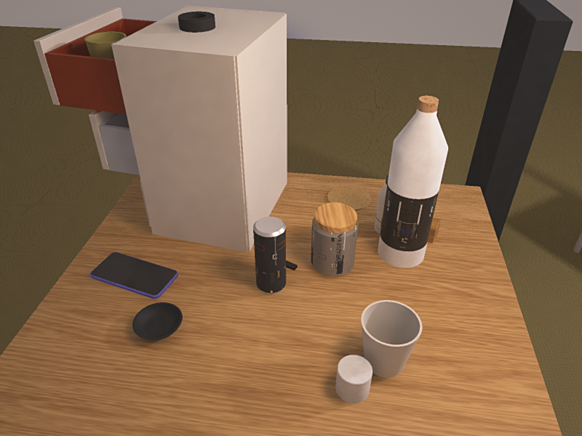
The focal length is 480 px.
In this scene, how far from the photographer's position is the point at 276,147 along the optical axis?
981 millimetres

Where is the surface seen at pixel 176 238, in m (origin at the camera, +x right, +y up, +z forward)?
(-0.229, -0.041, 0.954)

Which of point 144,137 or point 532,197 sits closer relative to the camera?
point 144,137

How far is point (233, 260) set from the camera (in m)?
0.902

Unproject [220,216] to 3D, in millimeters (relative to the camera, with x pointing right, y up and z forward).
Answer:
(-130, 2, 887)

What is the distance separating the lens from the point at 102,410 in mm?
653

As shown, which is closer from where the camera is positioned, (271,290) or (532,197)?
(271,290)

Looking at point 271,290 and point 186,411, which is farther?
point 271,290

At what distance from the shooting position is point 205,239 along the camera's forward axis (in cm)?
93.2

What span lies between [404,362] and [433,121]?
36.7 cm

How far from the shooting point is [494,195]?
80.77 inches

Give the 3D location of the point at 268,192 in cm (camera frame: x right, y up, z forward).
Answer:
(-4.6, 5.2, 98.5)

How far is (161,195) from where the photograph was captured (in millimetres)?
896

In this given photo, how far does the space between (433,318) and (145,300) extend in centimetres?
48.7

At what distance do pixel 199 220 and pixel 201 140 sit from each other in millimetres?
174

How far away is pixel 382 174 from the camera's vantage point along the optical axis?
9.404 ft

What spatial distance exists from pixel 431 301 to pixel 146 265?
514 mm

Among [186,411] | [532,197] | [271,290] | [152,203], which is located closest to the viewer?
[186,411]

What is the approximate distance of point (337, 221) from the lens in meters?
0.809

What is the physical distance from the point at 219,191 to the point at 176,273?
168 millimetres

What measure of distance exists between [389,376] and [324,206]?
0.997 feet

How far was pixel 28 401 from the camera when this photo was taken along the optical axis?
665 mm

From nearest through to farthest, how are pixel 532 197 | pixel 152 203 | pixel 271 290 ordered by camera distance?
1. pixel 271 290
2. pixel 152 203
3. pixel 532 197
